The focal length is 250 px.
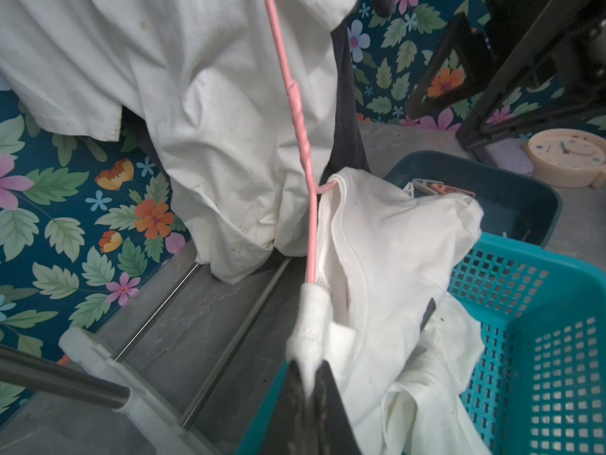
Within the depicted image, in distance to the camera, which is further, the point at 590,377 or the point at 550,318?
the point at 550,318

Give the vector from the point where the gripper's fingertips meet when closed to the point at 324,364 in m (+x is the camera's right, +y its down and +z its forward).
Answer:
(0.003, -0.007, -0.008)

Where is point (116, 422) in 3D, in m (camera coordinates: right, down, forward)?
(-0.252, 0.249, 0.354)

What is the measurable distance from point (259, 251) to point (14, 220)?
33.3 cm

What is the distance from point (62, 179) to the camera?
395 mm

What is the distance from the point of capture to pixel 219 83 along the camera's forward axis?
248mm

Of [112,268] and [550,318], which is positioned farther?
[112,268]

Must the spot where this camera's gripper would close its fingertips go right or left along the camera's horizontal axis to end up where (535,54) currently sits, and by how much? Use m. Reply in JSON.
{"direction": "right", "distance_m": 0.117}

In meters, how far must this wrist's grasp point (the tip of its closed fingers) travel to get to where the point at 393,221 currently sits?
0.180

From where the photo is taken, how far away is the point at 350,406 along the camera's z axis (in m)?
0.133

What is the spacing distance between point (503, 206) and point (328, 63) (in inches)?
16.37

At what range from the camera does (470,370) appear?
11.14 inches

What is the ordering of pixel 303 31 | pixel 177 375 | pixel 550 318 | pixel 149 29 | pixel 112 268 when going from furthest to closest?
pixel 112 268, pixel 177 375, pixel 550 318, pixel 149 29, pixel 303 31

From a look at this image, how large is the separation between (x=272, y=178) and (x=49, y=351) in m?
0.457

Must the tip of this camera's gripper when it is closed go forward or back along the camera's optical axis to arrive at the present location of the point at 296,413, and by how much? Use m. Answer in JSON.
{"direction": "back", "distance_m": 0.027}

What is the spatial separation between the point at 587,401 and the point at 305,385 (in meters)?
0.290

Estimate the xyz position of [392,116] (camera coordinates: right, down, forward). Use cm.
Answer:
(26.9, -31.1, 74.9)

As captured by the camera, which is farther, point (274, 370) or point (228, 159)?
point (274, 370)

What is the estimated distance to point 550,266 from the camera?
268 millimetres

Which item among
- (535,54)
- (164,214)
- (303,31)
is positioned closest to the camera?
(535,54)

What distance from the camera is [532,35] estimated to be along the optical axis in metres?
0.125

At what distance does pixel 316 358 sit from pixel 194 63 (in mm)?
248

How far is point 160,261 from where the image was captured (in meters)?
0.546

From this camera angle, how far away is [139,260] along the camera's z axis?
512 millimetres

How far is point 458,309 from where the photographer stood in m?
0.330

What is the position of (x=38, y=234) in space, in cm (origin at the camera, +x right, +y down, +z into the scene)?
(-38.7, 0.9, 38.8)

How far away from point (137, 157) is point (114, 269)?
19.5 cm
